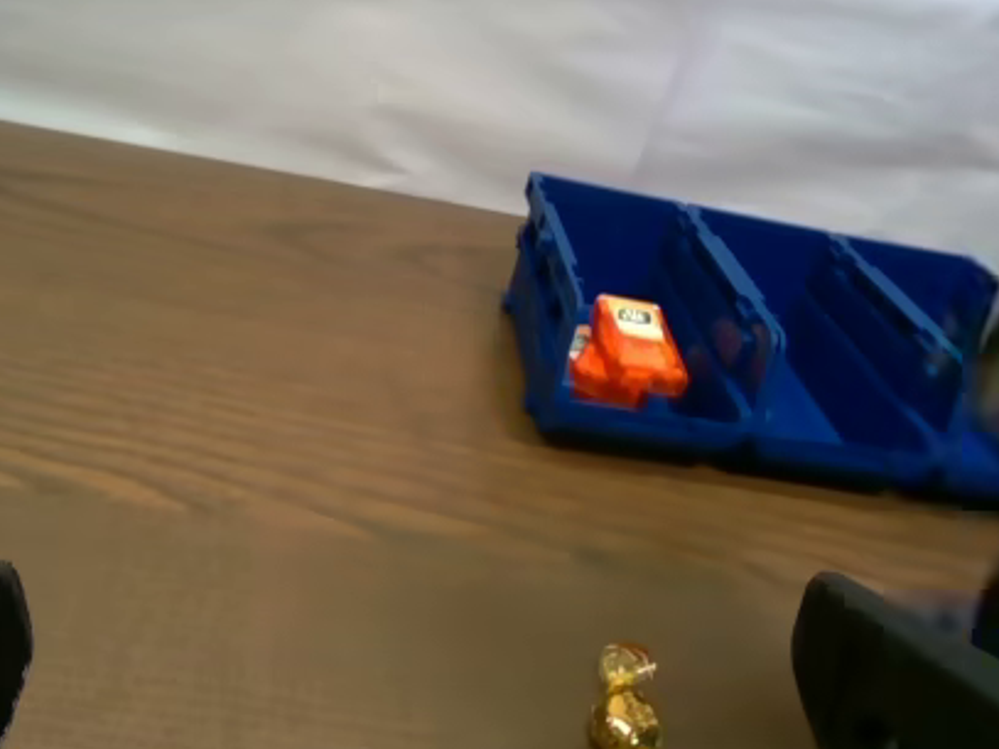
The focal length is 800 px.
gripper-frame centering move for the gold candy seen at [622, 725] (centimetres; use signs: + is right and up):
7, -16
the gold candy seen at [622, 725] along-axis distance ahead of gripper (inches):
4
